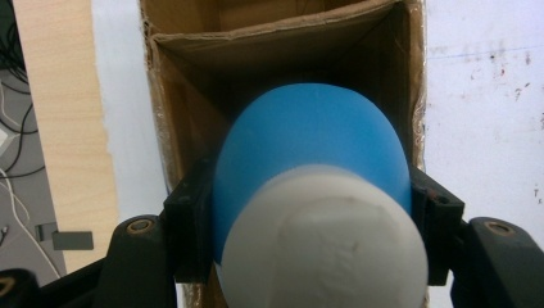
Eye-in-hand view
### Check whether the camera can see a white cap. Return a boolean.
true

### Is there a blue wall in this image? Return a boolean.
false

### How far into the scene is the point at (510, 27), counting from the camera?
25.0 centimeters

